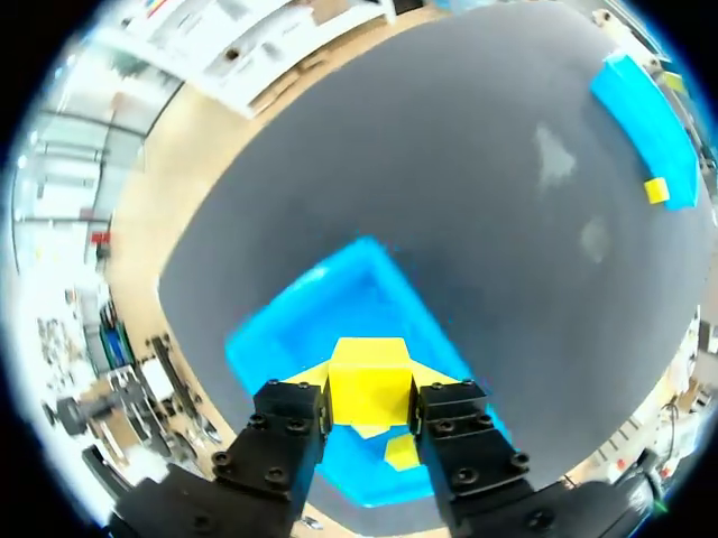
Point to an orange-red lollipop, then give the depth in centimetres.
I can't tell, because I don't see any orange-red lollipop.
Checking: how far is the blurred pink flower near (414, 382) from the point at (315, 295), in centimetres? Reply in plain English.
I can't find the blurred pink flower in this picture.
